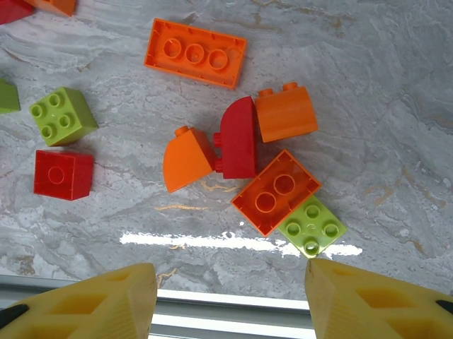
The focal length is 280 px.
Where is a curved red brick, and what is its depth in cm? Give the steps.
Location: (238, 138)
Edges: (235, 101), (235, 178)
Size in the image = 178 − 101 = 77 px
Physical size ≈ 4.5 cm
Distance = focal length × physical size ÷ size in the image = 280 × 4.5 ÷ 77 = 16.4 cm
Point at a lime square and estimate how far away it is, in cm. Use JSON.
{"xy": [311, 226], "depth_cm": 17.0}
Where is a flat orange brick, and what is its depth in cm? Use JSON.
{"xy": [196, 53], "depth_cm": 18.1}
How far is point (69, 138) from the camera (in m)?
0.198
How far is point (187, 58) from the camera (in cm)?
18.0
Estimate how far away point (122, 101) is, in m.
0.203
